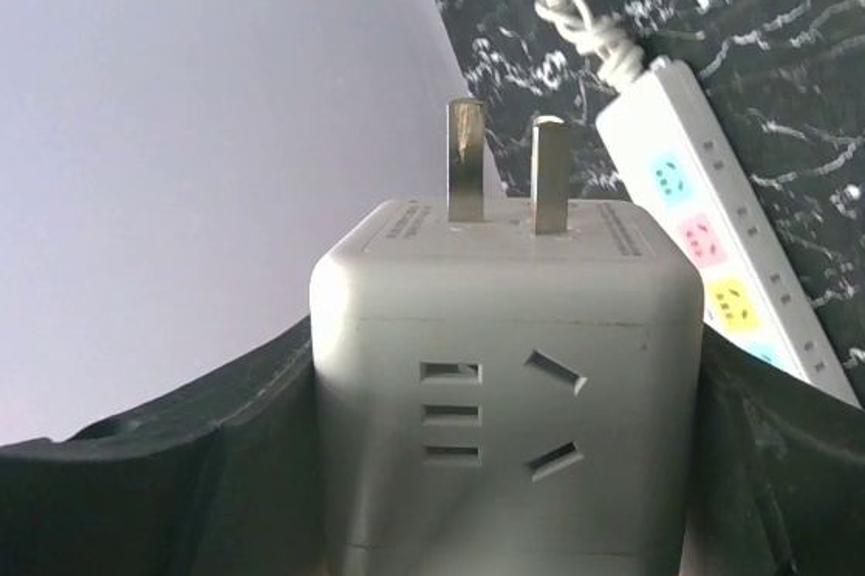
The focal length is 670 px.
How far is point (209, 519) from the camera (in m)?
0.071
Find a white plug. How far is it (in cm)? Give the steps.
Pixel: (506, 308)
Edge pixels: (314, 344), (700, 344)
Span in pixels = 700 - 314 = 386 px
True span ≈ 5.7 cm
Depth = focal length · true span / span in pixels = 670 · 5.7 / 386 = 9.9 cm
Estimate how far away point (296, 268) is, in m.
0.630
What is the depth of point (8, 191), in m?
0.536
